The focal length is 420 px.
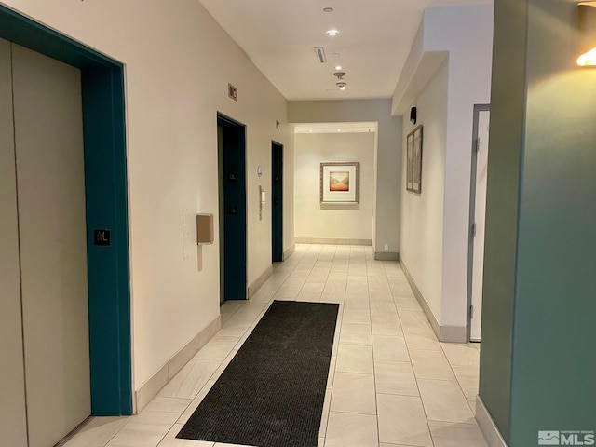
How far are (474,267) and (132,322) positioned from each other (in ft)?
9.45

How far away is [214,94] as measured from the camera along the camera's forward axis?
3.88 meters

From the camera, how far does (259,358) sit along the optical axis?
3453 millimetres

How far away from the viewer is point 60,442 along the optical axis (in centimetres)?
228

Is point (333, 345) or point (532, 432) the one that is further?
point (333, 345)

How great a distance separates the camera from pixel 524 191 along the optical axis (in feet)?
6.33

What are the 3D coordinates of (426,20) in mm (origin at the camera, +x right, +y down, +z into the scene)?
(1111, -1757, 3621)

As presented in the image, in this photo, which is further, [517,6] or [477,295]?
[477,295]

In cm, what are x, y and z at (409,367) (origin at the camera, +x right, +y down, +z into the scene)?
(88, 114, 330)

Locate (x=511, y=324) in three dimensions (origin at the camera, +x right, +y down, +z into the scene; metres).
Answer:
(1.02, 0.48, 1.99)

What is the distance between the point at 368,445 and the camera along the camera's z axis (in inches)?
90.0

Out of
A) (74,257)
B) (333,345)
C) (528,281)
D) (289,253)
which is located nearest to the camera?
(528,281)

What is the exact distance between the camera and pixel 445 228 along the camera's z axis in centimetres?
378

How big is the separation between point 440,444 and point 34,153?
2646mm

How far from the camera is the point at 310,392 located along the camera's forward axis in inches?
113

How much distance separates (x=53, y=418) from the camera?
2238 mm

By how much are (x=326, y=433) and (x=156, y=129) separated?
7.13 feet

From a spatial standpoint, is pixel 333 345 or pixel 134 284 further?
pixel 333 345

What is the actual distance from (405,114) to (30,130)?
6.04 meters

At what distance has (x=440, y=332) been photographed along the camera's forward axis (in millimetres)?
3842

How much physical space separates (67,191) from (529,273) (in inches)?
95.3

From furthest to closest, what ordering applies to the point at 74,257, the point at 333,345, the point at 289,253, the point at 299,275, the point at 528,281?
the point at 289,253 → the point at 299,275 → the point at 333,345 → the point at 74,257 → the point at 528,281

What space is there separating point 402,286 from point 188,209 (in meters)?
3.63
